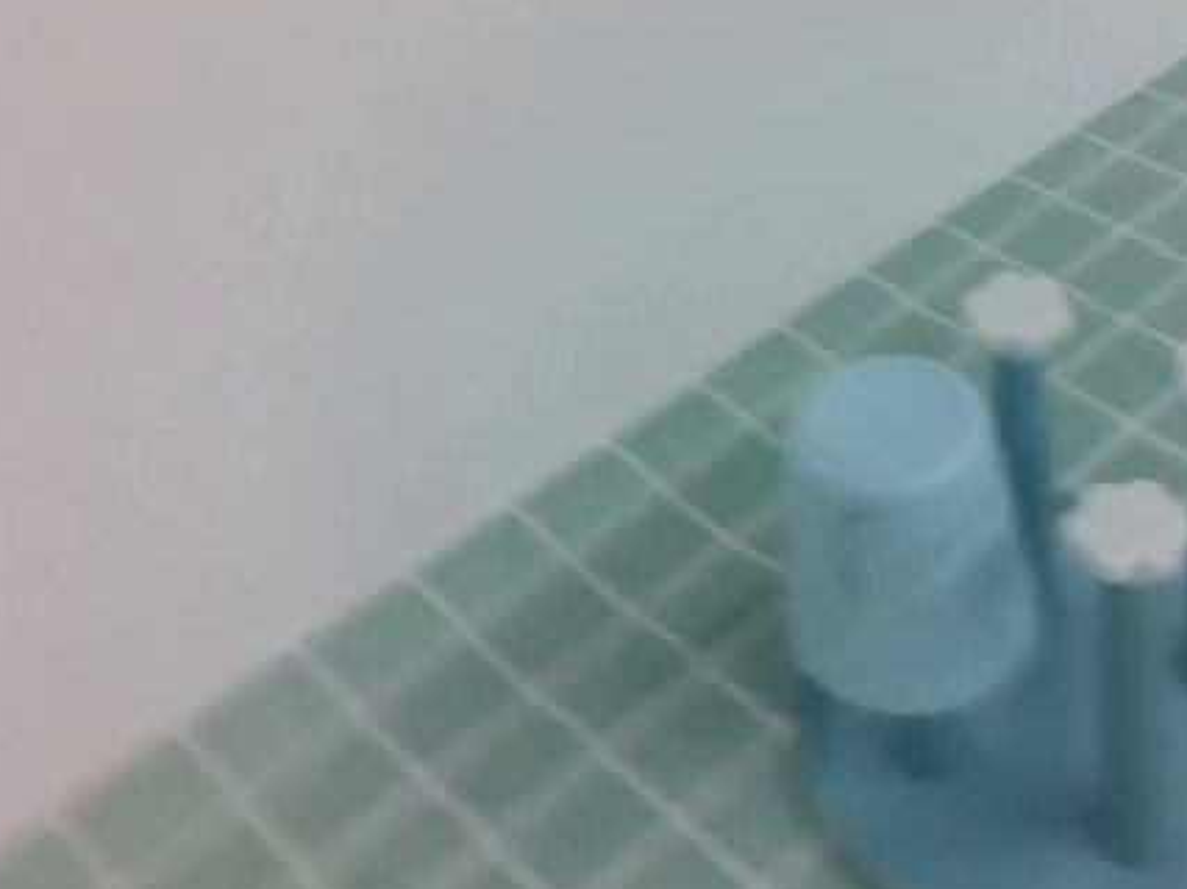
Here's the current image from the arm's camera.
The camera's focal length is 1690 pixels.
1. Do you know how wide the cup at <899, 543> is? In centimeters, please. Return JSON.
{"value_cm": 6.4}
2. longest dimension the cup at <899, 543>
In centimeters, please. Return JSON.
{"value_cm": 10.1}
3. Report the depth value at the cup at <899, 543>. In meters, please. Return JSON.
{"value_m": 0.457}
